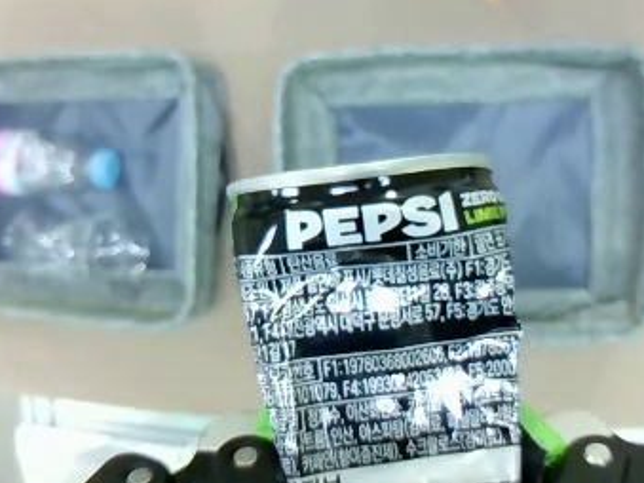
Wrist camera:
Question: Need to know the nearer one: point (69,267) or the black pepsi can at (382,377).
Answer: Closer: the black pepsi can at (382,377)

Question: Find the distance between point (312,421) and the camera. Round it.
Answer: The depth is 11 cm.

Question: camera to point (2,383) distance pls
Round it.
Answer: It's roughly 67 cm from the lens.

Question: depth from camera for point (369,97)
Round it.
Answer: The camera is 56 cm from point (369,97).

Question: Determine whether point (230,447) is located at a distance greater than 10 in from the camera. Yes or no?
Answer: No.

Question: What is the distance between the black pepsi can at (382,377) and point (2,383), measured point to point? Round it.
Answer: I'd say 67 cm.

